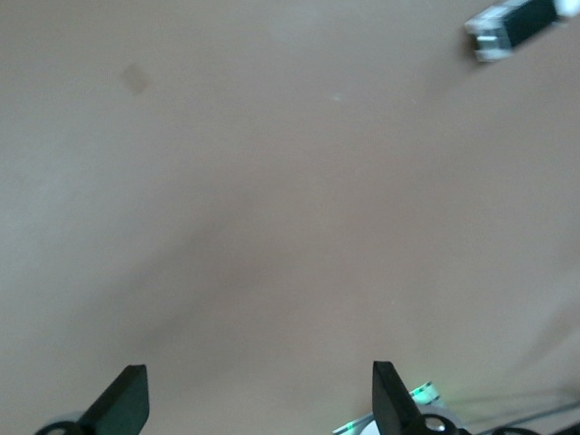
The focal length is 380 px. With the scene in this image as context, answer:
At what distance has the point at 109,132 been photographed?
1.551 ft

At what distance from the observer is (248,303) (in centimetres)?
57.2

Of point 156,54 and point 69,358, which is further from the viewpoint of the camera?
point 69,358

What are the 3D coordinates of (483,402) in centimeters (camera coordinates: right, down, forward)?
(35.3, 33.7, 68.4)

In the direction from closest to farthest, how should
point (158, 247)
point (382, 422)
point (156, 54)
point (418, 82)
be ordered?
point (382, 422), point (156, 54), point (418, 82), point (158, 247)

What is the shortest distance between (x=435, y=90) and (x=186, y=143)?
32.5 cm

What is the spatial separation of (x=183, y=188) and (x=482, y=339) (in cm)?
54.1

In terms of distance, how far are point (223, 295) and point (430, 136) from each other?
367 mm

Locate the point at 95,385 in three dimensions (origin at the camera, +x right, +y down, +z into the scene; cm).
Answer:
(-31.3, 27.0, 59.8)

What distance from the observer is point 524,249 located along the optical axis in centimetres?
58.0

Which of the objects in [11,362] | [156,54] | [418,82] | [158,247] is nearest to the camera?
[156,54]

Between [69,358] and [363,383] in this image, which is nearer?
[69,358]

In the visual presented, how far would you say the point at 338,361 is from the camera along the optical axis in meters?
0.62

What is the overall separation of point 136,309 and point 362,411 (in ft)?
1.40

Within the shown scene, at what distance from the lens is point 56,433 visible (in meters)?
0.10

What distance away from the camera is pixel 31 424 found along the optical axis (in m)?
0.61

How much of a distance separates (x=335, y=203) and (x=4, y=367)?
56.4 cm

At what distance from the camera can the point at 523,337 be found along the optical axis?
640 mm

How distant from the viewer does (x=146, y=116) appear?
1.543 feet

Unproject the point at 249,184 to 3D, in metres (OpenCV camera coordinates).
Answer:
(-0.054, -0.044, 0.510)

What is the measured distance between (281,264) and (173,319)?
18.6cm

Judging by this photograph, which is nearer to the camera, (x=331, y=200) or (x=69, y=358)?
(x=331, y=200)

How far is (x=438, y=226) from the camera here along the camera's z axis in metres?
0.56
